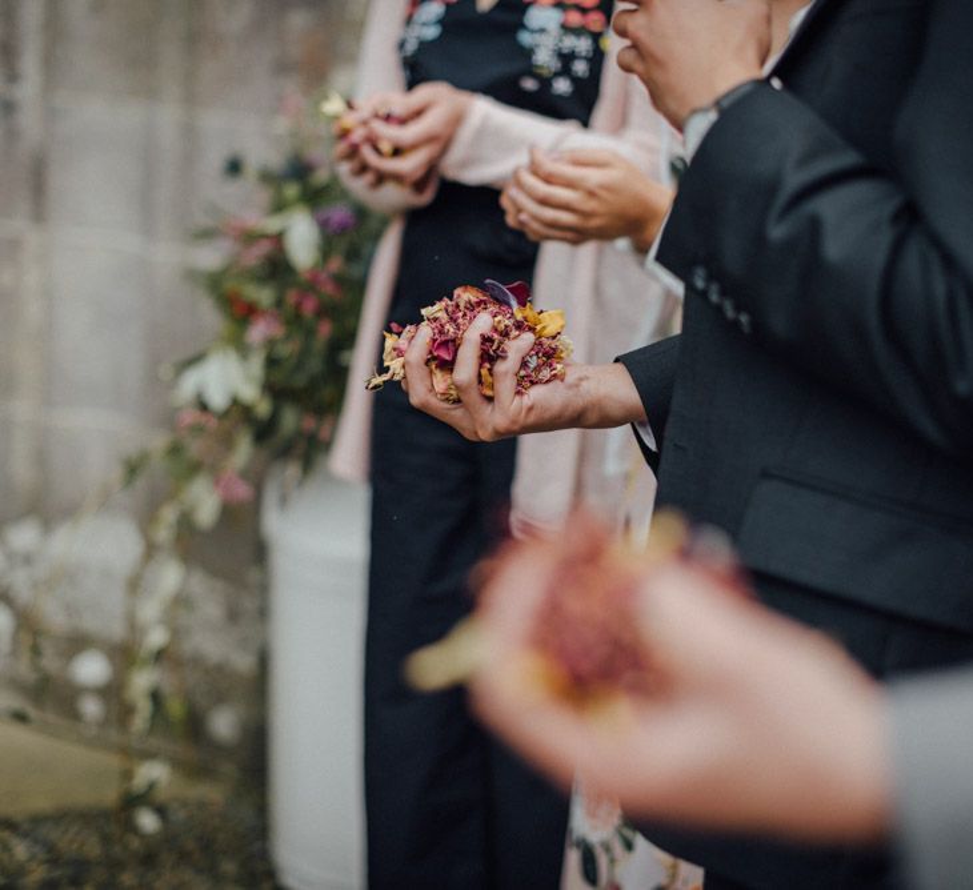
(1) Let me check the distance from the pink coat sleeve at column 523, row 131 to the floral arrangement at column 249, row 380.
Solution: Estimated: 0.59 m.
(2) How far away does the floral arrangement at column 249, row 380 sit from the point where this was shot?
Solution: I'd estimate 2.13 m.
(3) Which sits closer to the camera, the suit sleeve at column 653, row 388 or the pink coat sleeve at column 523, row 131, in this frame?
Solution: I'd say the suit sleeve.
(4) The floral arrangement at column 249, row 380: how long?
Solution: I'd guess 0.95 m.
